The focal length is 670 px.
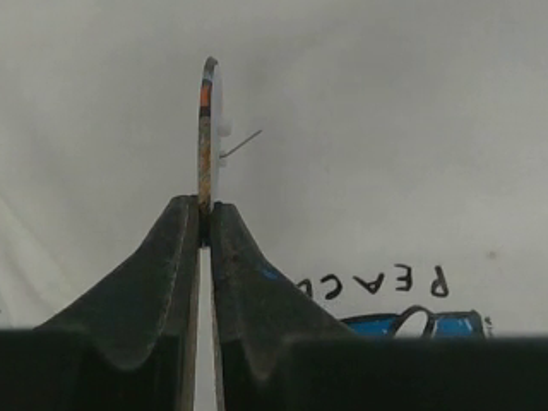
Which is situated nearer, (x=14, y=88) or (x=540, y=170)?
(x=540, y=170)

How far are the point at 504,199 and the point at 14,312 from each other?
6.90 inches

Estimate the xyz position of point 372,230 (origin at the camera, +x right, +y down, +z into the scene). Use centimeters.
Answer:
(3.0, 0.7, 21.4)

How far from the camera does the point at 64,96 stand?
220 mm

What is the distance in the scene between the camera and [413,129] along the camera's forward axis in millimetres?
203

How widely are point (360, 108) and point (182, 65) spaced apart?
0.057 m

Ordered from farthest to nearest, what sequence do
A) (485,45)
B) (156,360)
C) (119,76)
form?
(119,76) > (485,45) > (156,360)

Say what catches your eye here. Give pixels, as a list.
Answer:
- brooch [208,129]

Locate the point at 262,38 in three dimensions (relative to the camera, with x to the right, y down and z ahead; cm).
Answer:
(-0.3, -5.1, 20.3)

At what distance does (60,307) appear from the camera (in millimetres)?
244

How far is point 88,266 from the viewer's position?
237mm

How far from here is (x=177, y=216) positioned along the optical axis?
131mm

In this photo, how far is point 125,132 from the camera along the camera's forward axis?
220 millimetres

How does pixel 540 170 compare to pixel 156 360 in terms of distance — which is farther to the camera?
pixel 540 170

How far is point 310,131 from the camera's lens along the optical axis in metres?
0.209

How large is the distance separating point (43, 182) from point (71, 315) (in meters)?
0.158

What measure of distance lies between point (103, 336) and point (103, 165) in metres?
0.155

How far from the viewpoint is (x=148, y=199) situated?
0.225m
